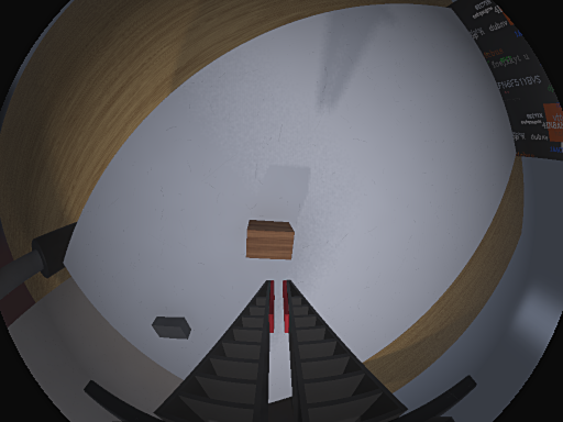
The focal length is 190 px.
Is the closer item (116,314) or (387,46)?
(387,46)

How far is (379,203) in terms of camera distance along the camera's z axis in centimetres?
19.4

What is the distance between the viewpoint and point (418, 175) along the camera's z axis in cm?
19.4

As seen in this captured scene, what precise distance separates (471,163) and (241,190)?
395mm

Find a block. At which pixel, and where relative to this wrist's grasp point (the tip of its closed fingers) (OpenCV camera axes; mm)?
(269, 240), offset (-8, -24, 45)

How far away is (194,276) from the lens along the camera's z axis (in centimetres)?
18.7

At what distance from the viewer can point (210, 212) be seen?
17.5 centimetres

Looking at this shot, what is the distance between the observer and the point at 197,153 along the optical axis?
6.39 inches

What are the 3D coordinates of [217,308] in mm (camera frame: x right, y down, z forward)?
(-79, 120, 198)

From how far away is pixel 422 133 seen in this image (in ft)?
0.602

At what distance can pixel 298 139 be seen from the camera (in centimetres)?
17.1

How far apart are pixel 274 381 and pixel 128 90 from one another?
144.9cm

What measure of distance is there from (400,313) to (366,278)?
13.7cm

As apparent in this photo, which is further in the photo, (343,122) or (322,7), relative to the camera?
(322,7)

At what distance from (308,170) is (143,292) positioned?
0.260m

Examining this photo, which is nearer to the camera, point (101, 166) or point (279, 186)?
point (279, 186)

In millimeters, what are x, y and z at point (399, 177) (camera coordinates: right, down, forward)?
(143, -41, 191)

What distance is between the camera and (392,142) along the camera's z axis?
7.14 inches
